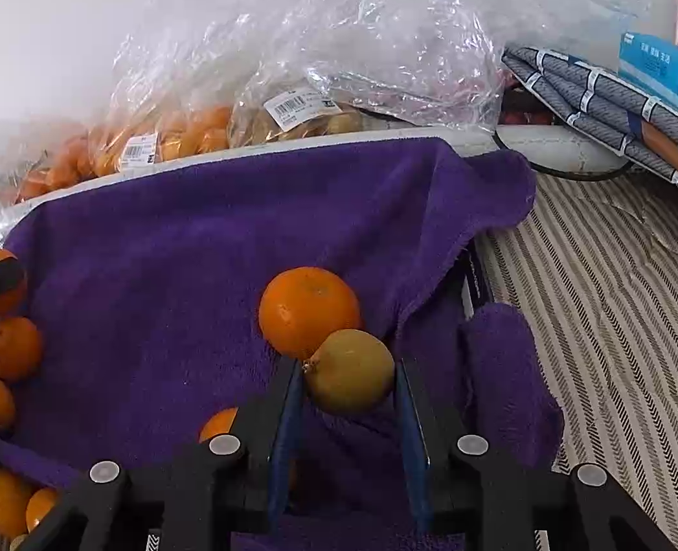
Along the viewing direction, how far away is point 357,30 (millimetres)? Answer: approximately 276 millimetres
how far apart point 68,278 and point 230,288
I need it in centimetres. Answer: approximately 14.6 centimetres
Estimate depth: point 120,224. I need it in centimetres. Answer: approximately 26.6 centimetres
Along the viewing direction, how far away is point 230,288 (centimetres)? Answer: approximately 20.6 centimetres
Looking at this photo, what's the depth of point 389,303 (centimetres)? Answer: approximately 17.3 centimetres
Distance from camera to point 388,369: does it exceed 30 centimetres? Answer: no
